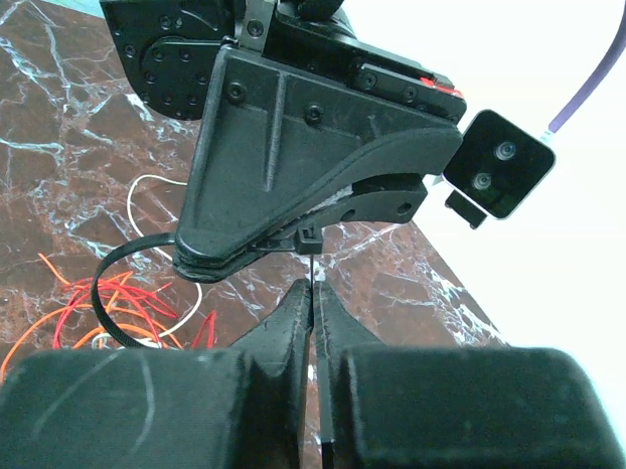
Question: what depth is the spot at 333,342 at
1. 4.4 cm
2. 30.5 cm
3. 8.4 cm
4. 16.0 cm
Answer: 3

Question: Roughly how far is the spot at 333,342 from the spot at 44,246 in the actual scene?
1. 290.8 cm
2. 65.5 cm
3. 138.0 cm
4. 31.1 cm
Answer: 4

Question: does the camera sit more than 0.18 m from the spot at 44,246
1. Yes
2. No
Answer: 1

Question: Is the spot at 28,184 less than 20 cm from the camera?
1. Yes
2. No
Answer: 2

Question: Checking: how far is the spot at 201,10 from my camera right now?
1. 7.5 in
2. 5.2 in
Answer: 1

